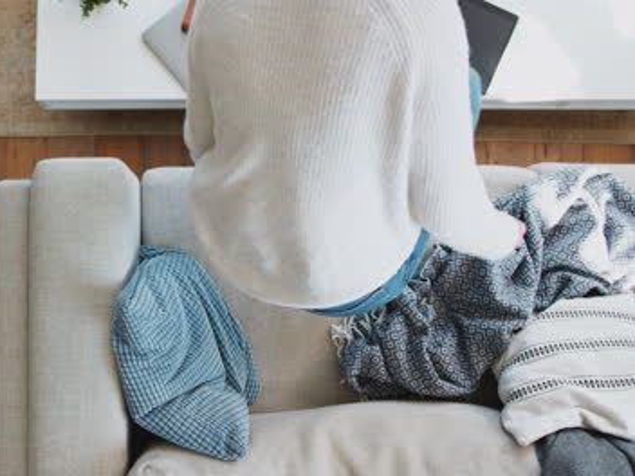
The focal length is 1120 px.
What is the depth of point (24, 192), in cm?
240.8
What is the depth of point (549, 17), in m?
2.654
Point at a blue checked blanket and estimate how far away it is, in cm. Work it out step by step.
Pixel: (184, 356)
Edge pixels: (145, 246), (220, 458)
Span in pixels = √((220 − 145)² + (458 − 246)²) = 225 px
True span ≈ 46.0 cm
Depth = focal length × true span ÷ span in pixels = 1120 × 46.0 ÷ 225 = 229.0 cm
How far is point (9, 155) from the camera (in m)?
3.135
